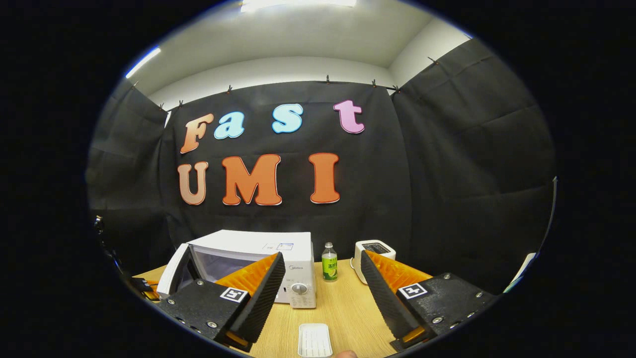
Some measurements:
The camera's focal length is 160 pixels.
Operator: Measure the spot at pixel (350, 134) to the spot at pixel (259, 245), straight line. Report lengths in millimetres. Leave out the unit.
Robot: 827
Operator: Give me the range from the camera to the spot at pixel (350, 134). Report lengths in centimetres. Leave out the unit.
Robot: 91.6
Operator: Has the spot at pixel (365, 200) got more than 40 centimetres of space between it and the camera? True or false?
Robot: true
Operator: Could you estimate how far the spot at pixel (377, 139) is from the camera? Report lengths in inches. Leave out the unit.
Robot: 36.5
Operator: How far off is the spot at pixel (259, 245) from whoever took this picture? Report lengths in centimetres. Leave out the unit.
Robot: 44.6
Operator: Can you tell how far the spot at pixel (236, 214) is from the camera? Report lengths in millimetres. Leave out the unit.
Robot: 802
